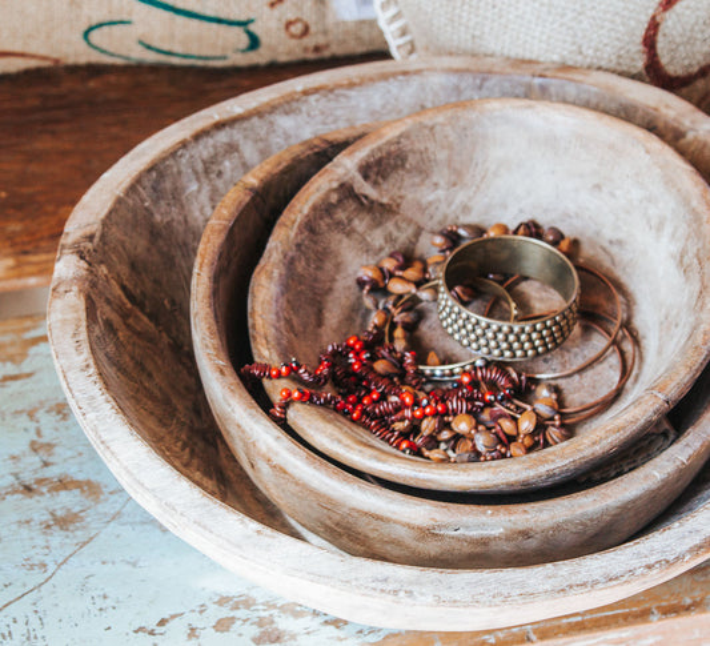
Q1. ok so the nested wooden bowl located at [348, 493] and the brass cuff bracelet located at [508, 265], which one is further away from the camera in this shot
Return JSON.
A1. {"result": "brass cuff bracelet"}

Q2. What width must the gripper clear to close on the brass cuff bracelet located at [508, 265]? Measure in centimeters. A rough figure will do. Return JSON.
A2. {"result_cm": 6}

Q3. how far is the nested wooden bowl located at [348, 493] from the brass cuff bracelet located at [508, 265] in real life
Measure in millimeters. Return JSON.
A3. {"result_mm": 218}

